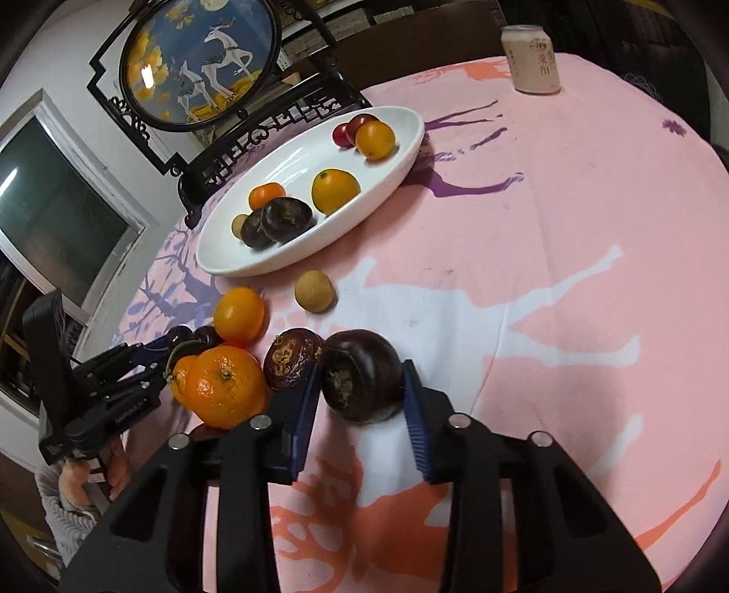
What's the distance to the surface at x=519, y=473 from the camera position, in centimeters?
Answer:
6
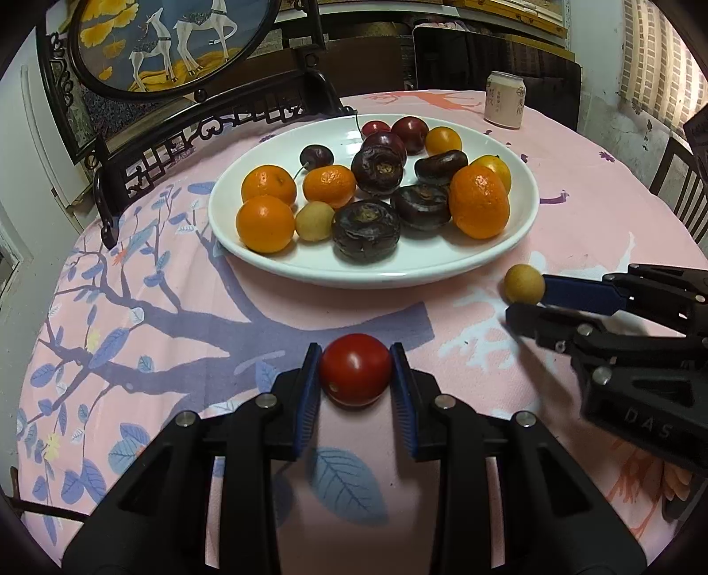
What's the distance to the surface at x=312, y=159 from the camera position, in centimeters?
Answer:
22
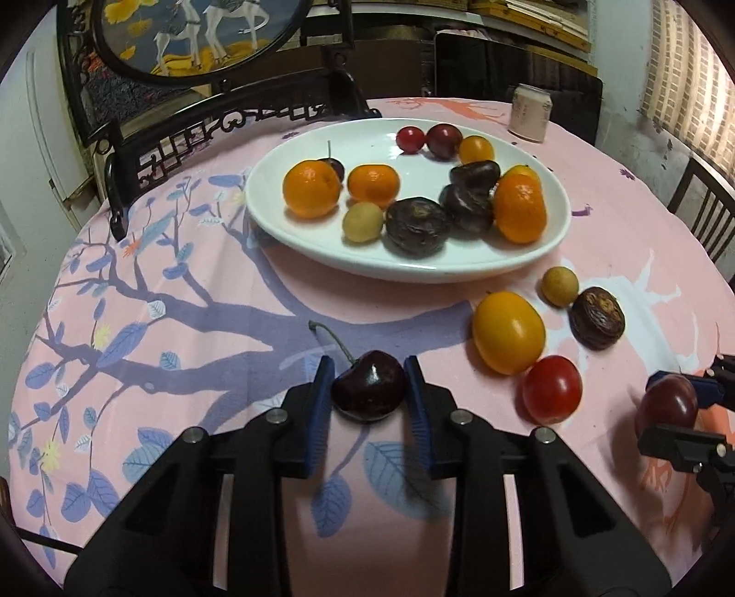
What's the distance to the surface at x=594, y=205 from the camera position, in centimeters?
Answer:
22
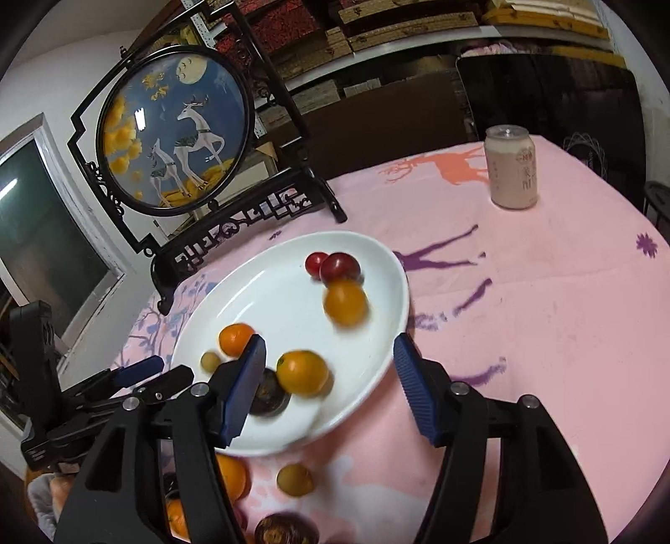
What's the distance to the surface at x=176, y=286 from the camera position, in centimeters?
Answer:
47
